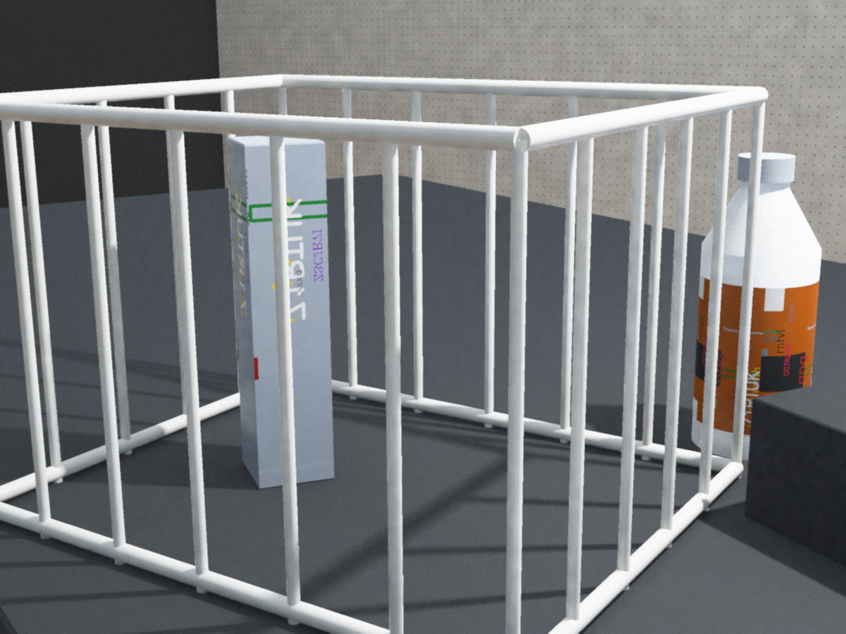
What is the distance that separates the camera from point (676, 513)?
1.908ft

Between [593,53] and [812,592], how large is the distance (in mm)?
3167

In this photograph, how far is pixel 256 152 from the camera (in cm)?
57.2

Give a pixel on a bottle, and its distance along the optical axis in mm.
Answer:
(771,304), 626 mm

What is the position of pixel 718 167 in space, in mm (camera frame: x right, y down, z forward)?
(137, -69, 542)

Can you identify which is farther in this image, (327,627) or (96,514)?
(96,514)

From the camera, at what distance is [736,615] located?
482 mm

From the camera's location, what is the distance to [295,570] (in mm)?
471

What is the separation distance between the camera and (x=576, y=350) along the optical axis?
0.434 meters

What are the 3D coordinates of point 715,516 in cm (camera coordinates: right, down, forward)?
(14.4, 9.9, 57.7)

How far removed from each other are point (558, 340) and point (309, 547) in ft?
1.279

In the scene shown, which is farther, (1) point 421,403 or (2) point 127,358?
(2) point 127,358

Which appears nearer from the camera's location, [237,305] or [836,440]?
[836,440]

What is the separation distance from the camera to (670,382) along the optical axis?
0.525 metres

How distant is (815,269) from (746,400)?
0.262 feet

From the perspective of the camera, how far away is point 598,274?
3.676 ft

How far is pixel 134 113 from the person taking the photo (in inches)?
18.23

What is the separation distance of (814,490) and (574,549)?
5.68 inches
